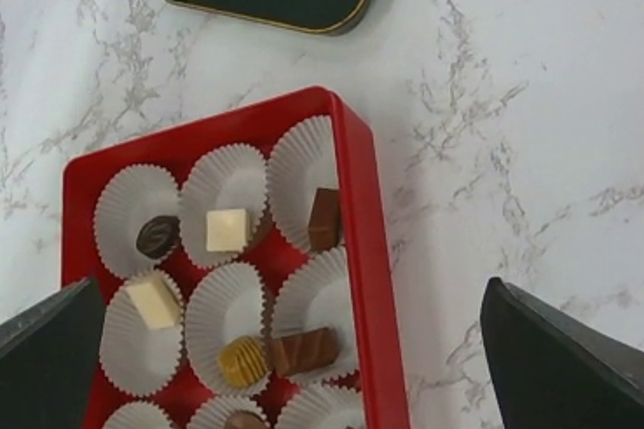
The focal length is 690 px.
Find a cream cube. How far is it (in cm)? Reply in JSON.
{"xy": [154, 302], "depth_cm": 44.6}
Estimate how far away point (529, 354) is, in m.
0.120
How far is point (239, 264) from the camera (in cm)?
41.9
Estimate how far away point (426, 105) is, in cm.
42.7
